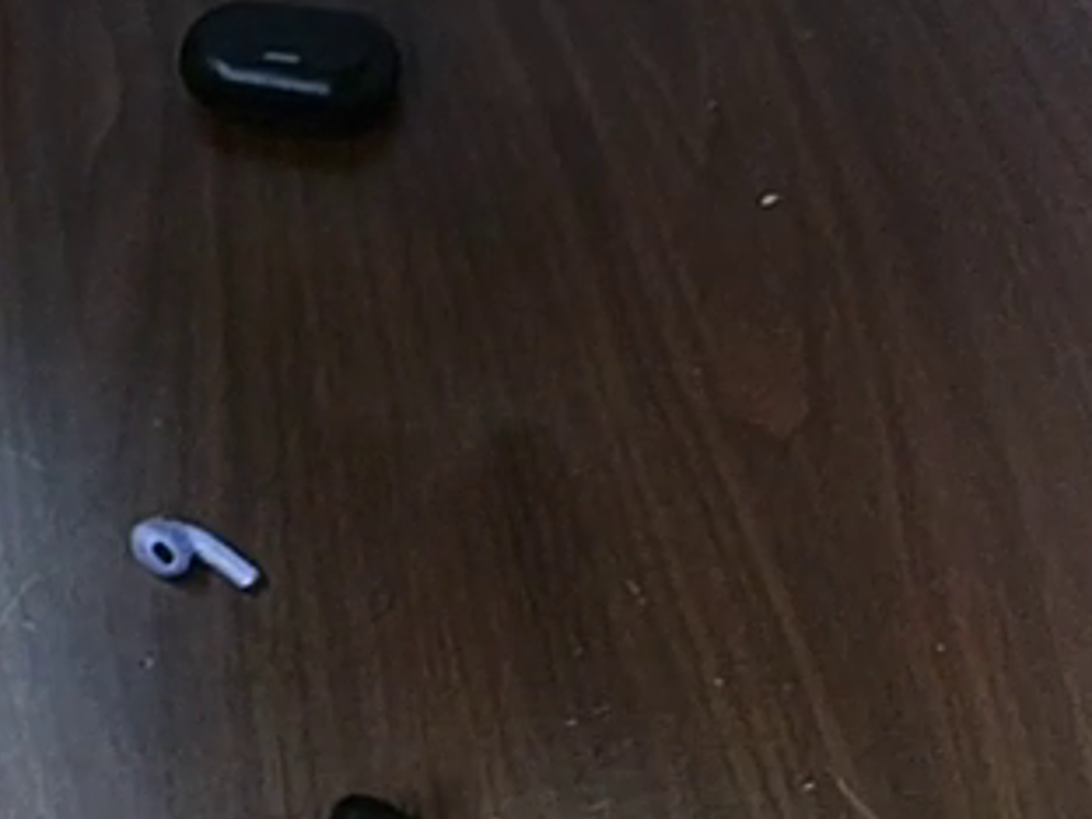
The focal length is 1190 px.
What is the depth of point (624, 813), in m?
0.264
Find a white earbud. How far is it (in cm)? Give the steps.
Position in the image: (169, 547)
Edge pixels: (136, 545), (250, 560)
Size in pixels = √((250 − 136)² + (560 − 545)²) = 115 px
Physical size ≈ 2.9 cm
Distance from the camera = focal length × physical size / size in pixels = 1190 × 2.9 / 115 = 30.0 cm
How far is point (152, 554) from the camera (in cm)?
28.1
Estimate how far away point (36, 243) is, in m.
0.334
